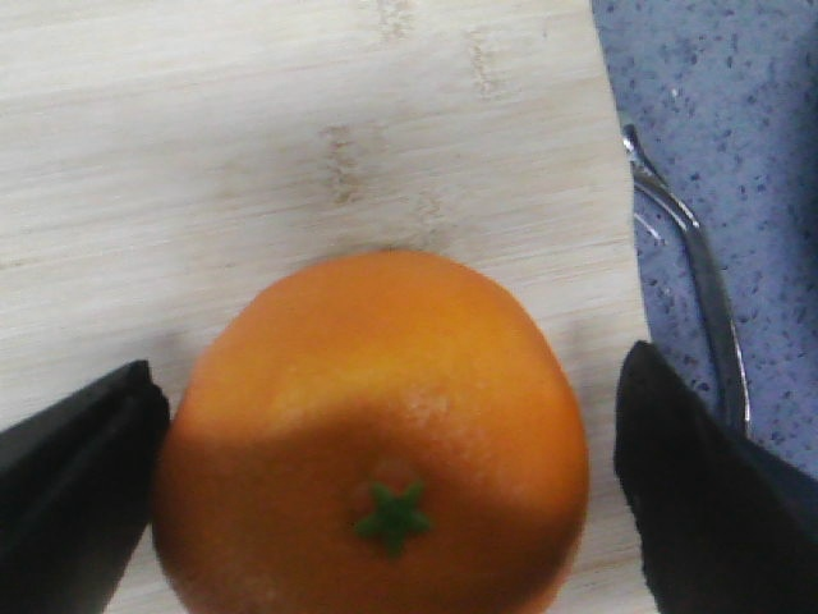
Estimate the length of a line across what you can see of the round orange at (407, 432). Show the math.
Actual span ≈ 6.5 cm
Edge pixels: (170, 432), (583, 432)
Span in pixels = 583 − 170 = 413 px
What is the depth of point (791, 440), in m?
0.168
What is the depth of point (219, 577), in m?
0.087
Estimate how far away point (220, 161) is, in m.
0.147
